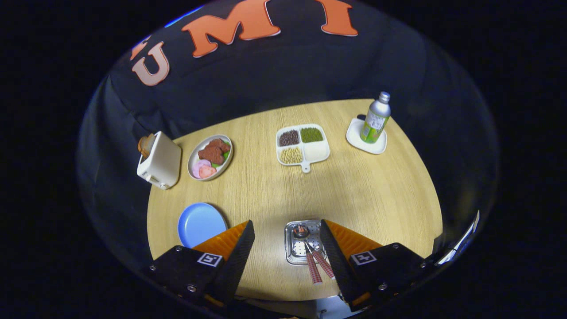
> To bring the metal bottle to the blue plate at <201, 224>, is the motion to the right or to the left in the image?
Left.
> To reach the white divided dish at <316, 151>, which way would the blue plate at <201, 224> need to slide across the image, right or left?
Right.
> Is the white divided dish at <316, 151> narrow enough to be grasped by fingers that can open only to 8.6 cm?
No.
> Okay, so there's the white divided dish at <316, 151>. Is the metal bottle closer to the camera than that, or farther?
Closer.
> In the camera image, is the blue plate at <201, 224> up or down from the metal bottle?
Down.
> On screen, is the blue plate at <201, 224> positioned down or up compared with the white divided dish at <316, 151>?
Down.
